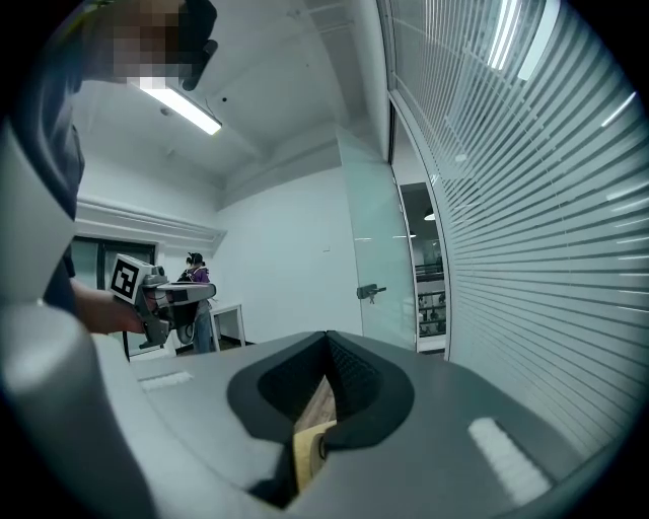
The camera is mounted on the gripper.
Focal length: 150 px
<question>If you stretched a string from point column 253, row 228 straight to the person at column 195, row 271, how long would it be? Give it in metres. No need to be exact. Answer in JSON.</question>
<answer>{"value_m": 1.1}</answer>
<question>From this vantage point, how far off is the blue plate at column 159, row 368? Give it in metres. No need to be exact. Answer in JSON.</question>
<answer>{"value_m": null}</answer>
